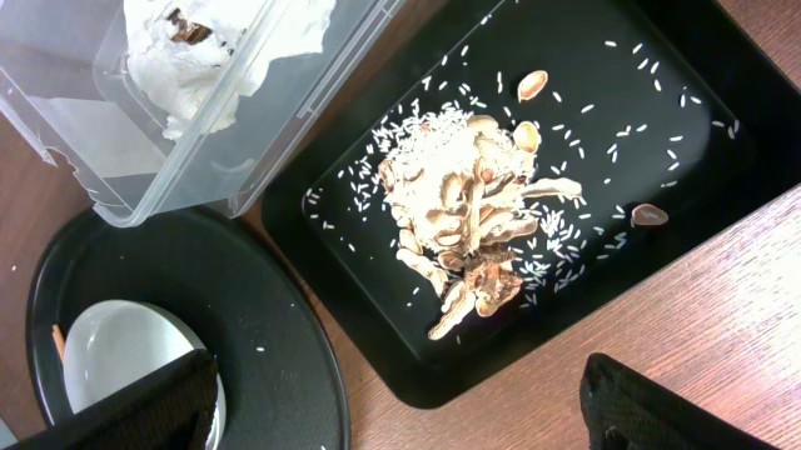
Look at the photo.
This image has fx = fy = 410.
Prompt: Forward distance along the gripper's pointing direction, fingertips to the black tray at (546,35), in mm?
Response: approx. 199mm

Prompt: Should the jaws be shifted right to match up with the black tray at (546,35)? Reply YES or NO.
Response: YES

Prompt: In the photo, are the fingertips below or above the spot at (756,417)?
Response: above

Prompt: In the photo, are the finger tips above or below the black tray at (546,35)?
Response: below

